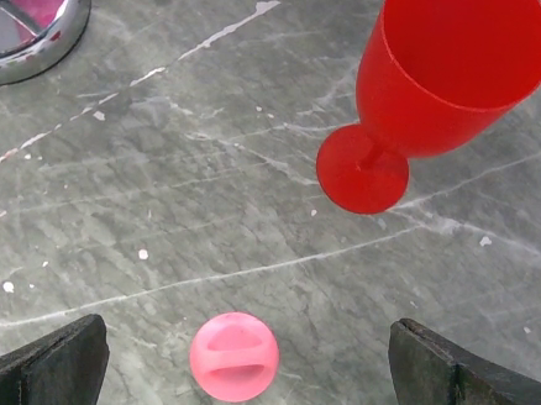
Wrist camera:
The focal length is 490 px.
1. Does the small pink knob sit on the left-hand side of the gripper in this picture?
(A) Yes (B) No
(A) Yes
2. Along the gripper's axis, how far is the small pink knob ahead of the jaws?
(A) 0.046 meters (B) 0.013 meters (C) 0.025 meters (D) 0.087 meters
(C) 0.025 meters
